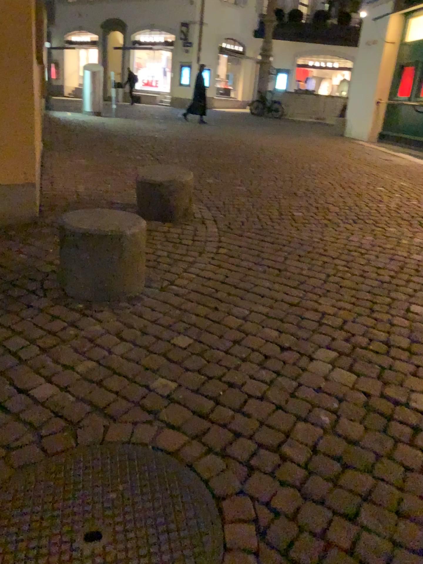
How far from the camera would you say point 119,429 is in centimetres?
174

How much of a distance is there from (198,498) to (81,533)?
0.36 m

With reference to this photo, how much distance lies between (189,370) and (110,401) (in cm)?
39

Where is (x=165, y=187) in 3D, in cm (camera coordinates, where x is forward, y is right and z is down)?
(396, -39, -75)

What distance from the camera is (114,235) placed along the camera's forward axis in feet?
8.54

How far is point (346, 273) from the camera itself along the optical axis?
322 centimetres

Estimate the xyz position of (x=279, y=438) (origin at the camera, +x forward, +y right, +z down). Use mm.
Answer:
(1716, 254, 598)

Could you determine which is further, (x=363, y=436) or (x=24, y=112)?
(x=24, y=112)

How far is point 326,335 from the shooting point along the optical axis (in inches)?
95.7

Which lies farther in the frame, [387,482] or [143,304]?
[143,304]

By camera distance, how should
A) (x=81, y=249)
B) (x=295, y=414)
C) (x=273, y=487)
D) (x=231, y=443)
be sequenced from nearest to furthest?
(x=273, y=487) → (x=231, y=443) → (x=295, y=414) → (x=81, y=249)

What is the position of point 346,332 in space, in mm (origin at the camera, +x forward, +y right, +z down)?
(2457, 712, 299)

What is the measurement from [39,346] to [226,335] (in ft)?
3.04

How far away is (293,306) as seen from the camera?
2.73 metres

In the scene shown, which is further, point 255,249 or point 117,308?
point 255,249

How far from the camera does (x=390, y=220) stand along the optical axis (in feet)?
14.7

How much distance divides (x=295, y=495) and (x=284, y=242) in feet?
8.28

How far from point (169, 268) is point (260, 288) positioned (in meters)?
0.65

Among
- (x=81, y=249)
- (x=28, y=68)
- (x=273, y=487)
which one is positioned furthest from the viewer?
(x=28, y=68)

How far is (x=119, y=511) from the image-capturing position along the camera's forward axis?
4.62 feet

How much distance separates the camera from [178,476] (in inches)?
60.6

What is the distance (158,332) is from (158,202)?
5.64ft

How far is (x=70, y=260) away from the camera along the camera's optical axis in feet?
8.61
